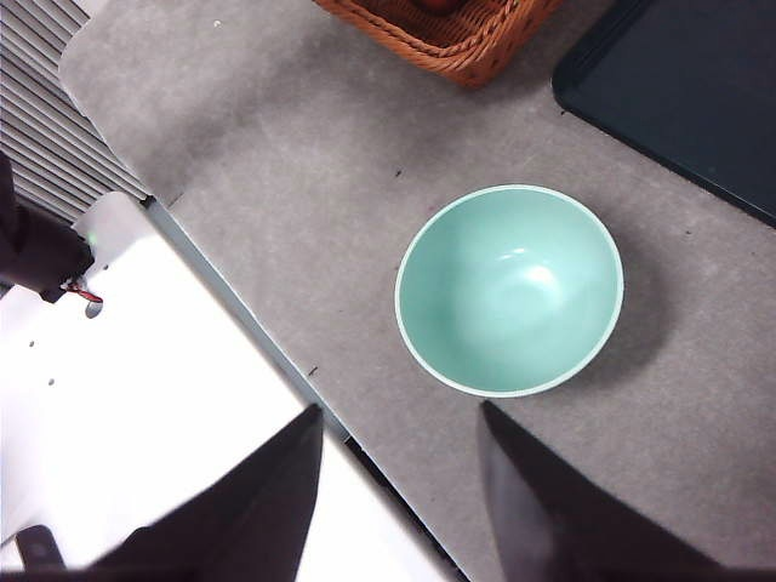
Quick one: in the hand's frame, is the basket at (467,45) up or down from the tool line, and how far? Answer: Up by 9.0 centimetres.
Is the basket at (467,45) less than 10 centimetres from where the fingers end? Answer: No.
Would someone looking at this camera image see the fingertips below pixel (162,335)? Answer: Yes.
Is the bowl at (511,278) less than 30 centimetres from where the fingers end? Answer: Yes.
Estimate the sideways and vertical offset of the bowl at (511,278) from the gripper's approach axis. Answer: Right by 7.1 centimetres; down by 4.6 centimetres.
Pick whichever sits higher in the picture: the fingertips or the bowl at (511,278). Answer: The bowl at (511,278).
